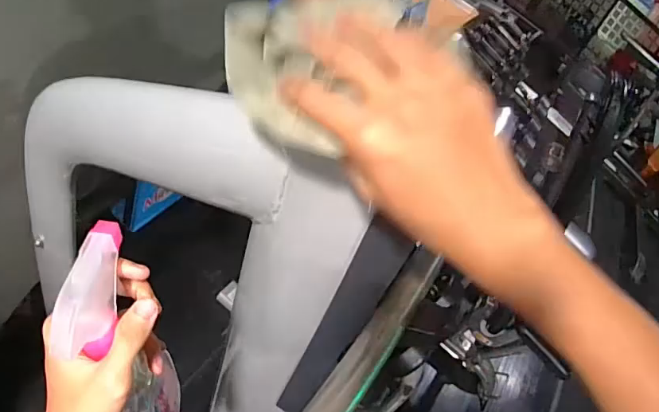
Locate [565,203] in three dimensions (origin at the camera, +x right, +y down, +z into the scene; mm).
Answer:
(670, -10, 1268)

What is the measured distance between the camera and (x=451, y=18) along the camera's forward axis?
2242mm

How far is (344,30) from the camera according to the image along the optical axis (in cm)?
24.9

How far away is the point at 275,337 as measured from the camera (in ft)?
1.642

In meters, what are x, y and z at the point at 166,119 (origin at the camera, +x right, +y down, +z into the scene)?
(-0.151, -0.082, 0.433)

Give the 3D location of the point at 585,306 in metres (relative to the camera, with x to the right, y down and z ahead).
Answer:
(0.143, 0.054, 0.239)

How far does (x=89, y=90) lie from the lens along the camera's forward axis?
0.498m

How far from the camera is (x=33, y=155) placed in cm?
62.1

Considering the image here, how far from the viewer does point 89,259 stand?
25.0 cm

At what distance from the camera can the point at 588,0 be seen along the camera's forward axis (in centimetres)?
596.2

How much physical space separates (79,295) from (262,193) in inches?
7.43

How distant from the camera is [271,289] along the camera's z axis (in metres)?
0.466

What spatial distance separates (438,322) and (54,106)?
518mm

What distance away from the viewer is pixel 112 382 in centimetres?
24.8

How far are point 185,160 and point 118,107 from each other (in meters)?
0.107
